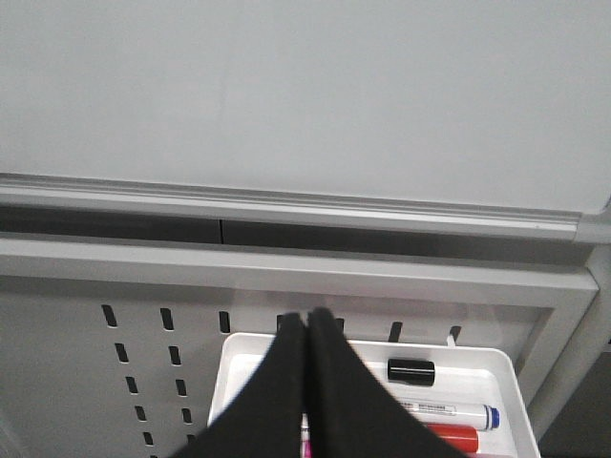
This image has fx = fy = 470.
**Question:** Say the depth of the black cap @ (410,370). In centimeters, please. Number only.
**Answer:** 33.2

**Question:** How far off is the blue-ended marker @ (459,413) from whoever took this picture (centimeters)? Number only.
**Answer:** 30.5

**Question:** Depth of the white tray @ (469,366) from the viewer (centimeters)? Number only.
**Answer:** 33.8

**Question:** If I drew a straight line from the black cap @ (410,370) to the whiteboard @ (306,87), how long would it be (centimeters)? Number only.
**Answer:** 21.7

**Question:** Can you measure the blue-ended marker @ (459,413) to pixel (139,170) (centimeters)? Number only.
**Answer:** 24.7

